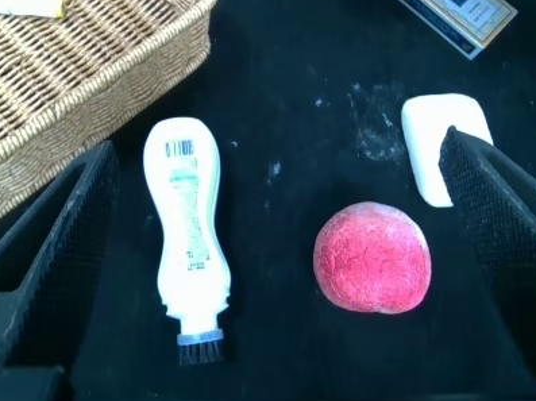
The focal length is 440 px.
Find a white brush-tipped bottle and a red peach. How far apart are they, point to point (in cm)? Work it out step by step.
White brush-tipped bottle: pixel (188, 227), depth ≈ 25.7 cm
Red peach: pixel (371, 257), depth ≈ 23.8 cm
Difference in the image plane ≈ 10.4 cm
Depth difference = 25.7 - 23.8 = 1.9 cm
Distance = √(difference in the image plane² + depth difference²) = √(10.4² + 1.9²) = 10.6 cm
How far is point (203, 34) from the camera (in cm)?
30.1
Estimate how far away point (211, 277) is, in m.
0.248
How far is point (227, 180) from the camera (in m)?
0.309
